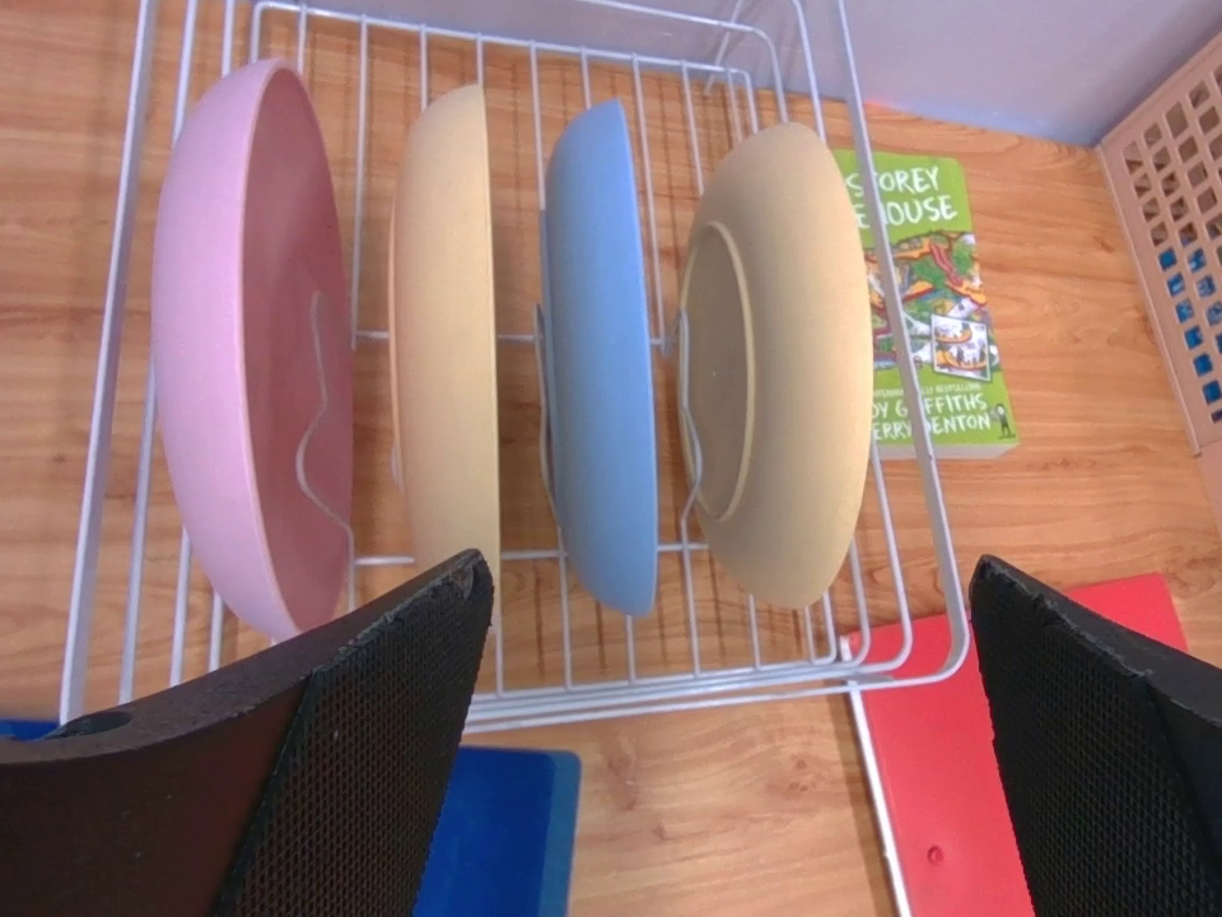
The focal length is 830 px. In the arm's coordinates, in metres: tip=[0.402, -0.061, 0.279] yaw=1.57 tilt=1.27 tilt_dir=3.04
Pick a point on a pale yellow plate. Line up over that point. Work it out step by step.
Pale yellow plate: at (774, 284)
Going straight down, the gripper lands at: (557, 707)
Offset right in the image ≈ 0.035 m
Offset up in the image ≈ 0.110 m
Image right, in the arm's axes = (cos(yaw), sin(yaw)) = (cos(1.57), sin(1.57)) = (0.001, 1.000)
Image up, in the arm's axes = (-sin(yaw), cos(yaw)) = (-1.000, 0.001)
Move = offset right · image right + offset up · image up = 0.035 · (0.001, 1.000) + 0.110 · (-1.000, 0.001) = (-0.110, 0.035) m
New position = tip + move = (0.402, -0.061) + (-0.110, 0.035) = (0.292, -0.026) m
Length of the move = √((-0.110)² + 0.035²) = 0.115 m
Lined up before the move (within 0.02 m)? 0.115 ≥ 0.02, so no
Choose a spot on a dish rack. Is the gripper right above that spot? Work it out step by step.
Dish rack: at (582, 664)
Going straight down, the gripper lands at: (557, 707)
Offset right in the image ≈ 0.011 m
Offset up in the image ≈ 0.021 m
Image right, in the arm's axes = (cos(yaw), sin(yaw)) = (cos(1.57), sin(1.57)) = (0.001, 1.000)
Image up, in the arm's axes = (-sin(yaw), cos(yaw)) = (-1.000, 0.001)
Move = offset right · image right + offset up · image up = 0.011 · (0.001, 1.000) + 0.021 · (-1.000, 0.001) = (-0.021, 0.011) m
New position = tip + move = (0.402, -0.061) + (-0.021, 0.011) = (0.381, -0.050) m
Length of the move = √((-0.021)² + 0.011²) = 0.024 m
Lined up (within 0.02 m)? 0.024 ≥ 0.02, so no
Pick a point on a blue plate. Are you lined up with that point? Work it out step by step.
Blue plate: at (593, 322)
Going straight down, the gripper lands at: (557, 707)
Offset right in the image ≈ -0.018 m, after correcting for the viewing angle (in raw pixels, the point is right of the landing spot)
Offset up in the image ≈ 0.096 m
Image right, in the arm's axes = (cos(yaw), sin(yaw)) = (cos(1.57), sin(1.57)) = (0.001, 1.000)
Image up, in the arm's axes = (-sin(yaw), cos(yaw)) = (-1.000, 0.001)
Move = offset right · image right + offset up · image up = -0.018 · (0.001, 1.000) + 0.096 · (-1.000, 0.001) = (-0.096, -0.018) m
New position = tip + move = (0.402, -0.061) + (-0.096, -0.018) = (0.306, -0.079) m
Length of the move = √((-0.096)² + (-0.018)²) = 0.098 m
Lined up (within 0.02 m)? 0.098 ≥ 0.02, so no
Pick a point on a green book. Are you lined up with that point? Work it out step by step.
Green book: at (920, 180)
Going straight down, the gripper lands at: (557, 707)
Offset right in the image ≈ 0.197 m
Offset up in the image ≈ 0.329 m
Image right, in the arm's axes = (cos(yaw), sin(yaw)) = (cos(1.57), sin(1.57)) = (0.001, 1.000)
Image up, in the arm's axes = (-sin(yaw), cos(yaw)) = (-1.000, 0.001)
Move = offset right · image right + offset up · image up = 0.197 · (0.001, 1.000) + 0.329 · (-1.000, 0.001) = (-0.329, 0.197) m
New position = tip + move = (0.402, -0.061) + (-0.329, 0.197) = (0.073, 0.136) m
Length of the move = √((-0.329)² + 0.197²) = 0.383 m
Lined up (within 0.02 m)? 0.383 ≥ 0.02, so no
